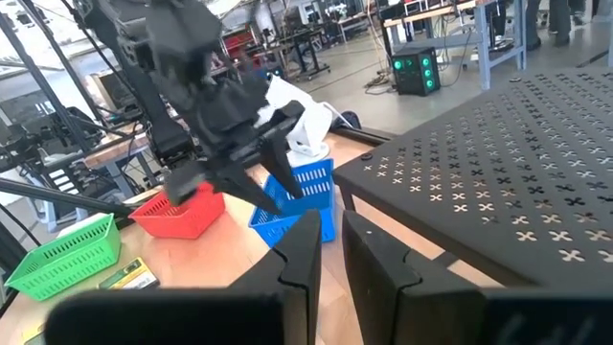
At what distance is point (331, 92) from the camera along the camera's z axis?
4.686m

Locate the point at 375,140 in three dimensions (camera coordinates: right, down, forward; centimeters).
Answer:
(14.2, -6.1, 62.6)

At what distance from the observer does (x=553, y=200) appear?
5.55 inches

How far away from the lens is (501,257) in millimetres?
122

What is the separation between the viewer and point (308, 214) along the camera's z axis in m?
0.099

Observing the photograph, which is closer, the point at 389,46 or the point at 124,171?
the point at 124,171

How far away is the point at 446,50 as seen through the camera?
3.599 m

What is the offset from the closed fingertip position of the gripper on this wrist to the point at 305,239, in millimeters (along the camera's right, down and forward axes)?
(-11, -1, -30)

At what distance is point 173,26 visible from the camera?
0.911ft

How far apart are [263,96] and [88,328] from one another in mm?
286

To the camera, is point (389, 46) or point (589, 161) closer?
point (589, 161)

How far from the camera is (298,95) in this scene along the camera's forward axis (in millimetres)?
618

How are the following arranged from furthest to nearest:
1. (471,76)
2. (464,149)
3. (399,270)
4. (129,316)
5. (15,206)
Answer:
1. (471,76)
2. (15,206)
3. (464,149)
4. (399,270)
5. (129,316)

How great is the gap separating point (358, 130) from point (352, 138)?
0.071ft

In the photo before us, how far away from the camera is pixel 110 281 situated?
0.480 m

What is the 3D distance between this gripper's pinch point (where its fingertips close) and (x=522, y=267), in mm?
73

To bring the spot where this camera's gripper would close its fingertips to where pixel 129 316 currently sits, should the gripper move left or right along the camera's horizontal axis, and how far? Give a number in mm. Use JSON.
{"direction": "left", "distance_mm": 30}

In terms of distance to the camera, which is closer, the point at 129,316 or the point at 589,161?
the point at 129,316

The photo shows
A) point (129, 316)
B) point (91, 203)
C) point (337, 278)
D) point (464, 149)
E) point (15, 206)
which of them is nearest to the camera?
point (129, 316)

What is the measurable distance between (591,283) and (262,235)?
0.340 m

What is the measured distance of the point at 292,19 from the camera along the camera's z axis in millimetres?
4697

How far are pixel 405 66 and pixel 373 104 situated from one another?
554 mm

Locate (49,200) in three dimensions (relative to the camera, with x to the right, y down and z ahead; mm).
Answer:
(-518, 61, 623)

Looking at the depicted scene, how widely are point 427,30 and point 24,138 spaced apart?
377.0 cm

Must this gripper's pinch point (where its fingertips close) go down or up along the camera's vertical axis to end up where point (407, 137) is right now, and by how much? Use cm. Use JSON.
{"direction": "up", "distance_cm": 4.5}

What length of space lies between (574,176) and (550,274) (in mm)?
70

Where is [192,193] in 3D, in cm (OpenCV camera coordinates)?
(-11.9, 2.4, 32.8)
